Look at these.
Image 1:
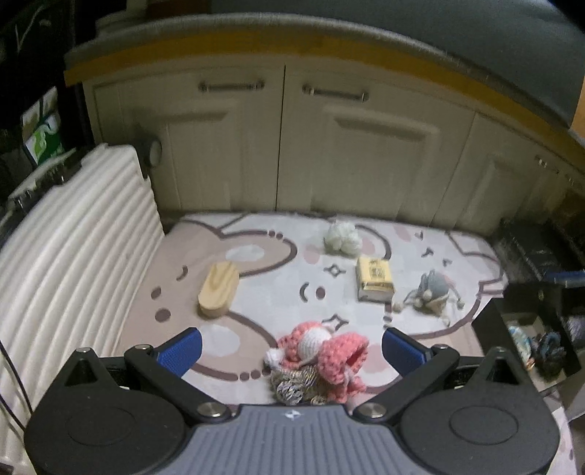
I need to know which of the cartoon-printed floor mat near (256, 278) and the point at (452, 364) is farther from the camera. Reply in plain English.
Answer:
The cartoon-printed floor mat near (256, 278) sits farther back.
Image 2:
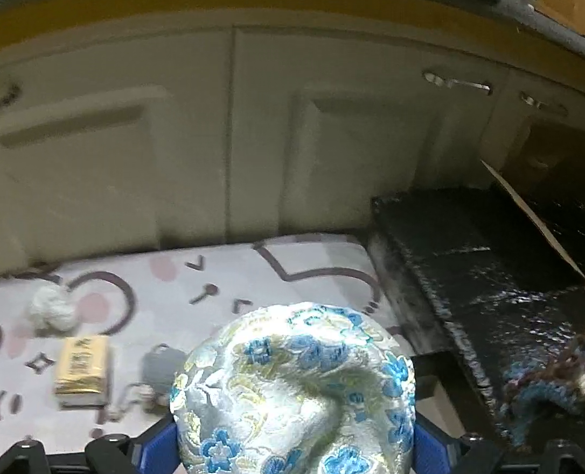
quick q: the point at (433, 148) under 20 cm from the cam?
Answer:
no
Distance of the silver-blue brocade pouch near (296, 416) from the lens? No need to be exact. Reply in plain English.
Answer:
About 11 cm from the camera.
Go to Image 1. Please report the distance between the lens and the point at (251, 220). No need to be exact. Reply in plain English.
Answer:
I'd say 51 cm.
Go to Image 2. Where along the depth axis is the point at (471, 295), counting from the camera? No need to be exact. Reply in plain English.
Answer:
Approximately 40 cm.
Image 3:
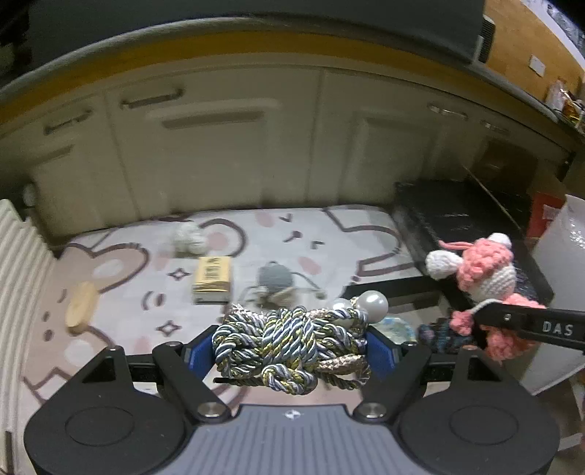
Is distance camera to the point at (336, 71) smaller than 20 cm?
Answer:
no
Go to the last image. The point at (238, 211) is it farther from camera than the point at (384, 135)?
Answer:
yes
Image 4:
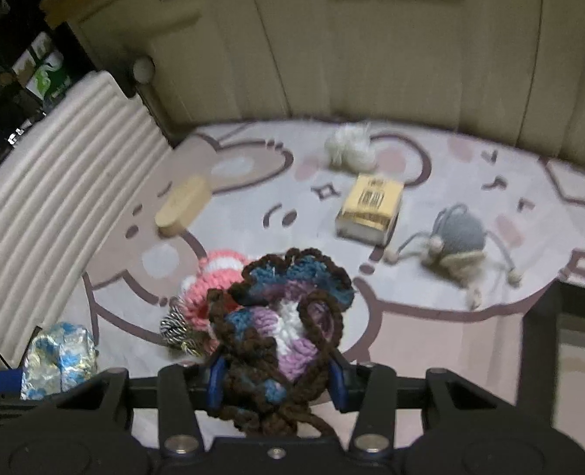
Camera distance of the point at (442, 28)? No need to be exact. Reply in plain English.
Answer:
That's 29 cm.
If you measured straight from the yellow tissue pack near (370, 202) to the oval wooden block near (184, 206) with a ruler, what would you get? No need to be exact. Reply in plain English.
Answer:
roughly 23 cm
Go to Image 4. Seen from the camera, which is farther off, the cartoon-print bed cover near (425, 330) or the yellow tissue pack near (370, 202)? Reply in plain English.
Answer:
The yellow tissue pack is farther.
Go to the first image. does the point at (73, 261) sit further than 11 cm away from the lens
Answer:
yes
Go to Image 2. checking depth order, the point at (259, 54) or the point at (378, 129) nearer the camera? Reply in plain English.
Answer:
The point at (259, 54) is the nearer one.
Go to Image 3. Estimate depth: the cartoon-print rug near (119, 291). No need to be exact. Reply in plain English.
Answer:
39 cm.
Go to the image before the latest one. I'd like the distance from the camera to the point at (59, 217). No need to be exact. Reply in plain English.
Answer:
43 cm from the camera.
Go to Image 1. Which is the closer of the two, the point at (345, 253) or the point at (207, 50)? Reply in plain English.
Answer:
Going with the point at (207, 50).
